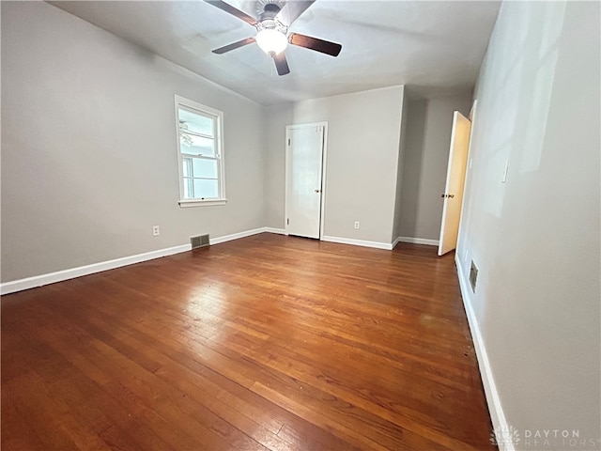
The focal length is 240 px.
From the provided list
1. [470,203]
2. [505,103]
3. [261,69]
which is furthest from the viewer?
[261,69]

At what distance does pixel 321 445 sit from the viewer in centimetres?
92

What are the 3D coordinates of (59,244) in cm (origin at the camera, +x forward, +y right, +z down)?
(234, -235, 19)

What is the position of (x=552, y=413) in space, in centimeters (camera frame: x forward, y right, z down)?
(63, 66, 49)

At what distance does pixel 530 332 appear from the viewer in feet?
2.65

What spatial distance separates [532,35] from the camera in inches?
44.9

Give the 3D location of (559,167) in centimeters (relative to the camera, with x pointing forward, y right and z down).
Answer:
(74, 80, -18)

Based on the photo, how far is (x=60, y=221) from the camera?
91.6 inches

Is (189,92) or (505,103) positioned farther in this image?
(189,92)

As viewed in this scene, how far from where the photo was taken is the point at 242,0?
198 centimetres

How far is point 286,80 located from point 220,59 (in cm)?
96

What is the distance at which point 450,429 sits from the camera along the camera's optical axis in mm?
982

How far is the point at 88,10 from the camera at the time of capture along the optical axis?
2182mm

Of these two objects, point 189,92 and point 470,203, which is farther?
point 189,92

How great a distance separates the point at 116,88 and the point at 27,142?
39.9 inches

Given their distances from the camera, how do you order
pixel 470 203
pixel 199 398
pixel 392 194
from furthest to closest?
pixel 392 194, pixel 470 203, pixel 199 398

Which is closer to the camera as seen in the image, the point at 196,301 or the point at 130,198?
the point at 196,301

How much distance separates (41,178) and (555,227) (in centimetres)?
348

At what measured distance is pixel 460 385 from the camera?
1.21 meters

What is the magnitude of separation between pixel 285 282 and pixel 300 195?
2.47 metres

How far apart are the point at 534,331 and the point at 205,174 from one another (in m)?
4.03

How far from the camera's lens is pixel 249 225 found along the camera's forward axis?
15.6ft

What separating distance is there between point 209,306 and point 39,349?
3.17ft
